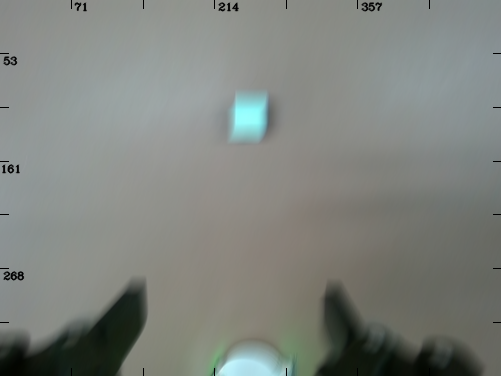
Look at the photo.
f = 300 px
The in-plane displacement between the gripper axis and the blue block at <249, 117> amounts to 0.3 centimeters to the right and 16.2 centimeters up.
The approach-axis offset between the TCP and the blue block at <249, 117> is 39.8 centimeters.
